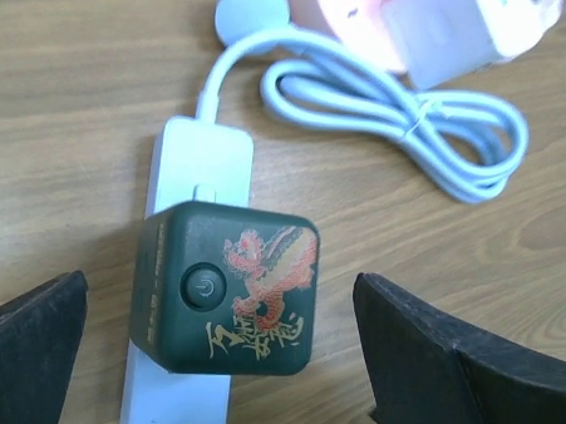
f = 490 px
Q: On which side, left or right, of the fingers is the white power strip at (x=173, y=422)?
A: left
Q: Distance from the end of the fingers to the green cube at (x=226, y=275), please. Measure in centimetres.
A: 1.2
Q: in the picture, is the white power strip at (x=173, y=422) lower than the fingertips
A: yes
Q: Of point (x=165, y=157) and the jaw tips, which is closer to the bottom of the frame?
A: the jaw tips
